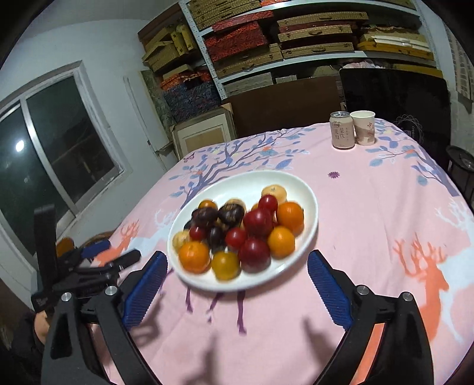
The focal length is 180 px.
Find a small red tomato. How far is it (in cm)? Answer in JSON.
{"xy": [236, 237], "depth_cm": 23.9}
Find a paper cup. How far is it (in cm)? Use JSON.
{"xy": [364, 119], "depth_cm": 33.8}
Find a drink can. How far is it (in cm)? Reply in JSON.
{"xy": [341, 120], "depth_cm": 36.4}
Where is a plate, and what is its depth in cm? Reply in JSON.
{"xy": [246, 186], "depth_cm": 38.1}
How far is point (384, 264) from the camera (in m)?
0.158
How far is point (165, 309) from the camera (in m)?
0.227
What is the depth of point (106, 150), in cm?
117.7
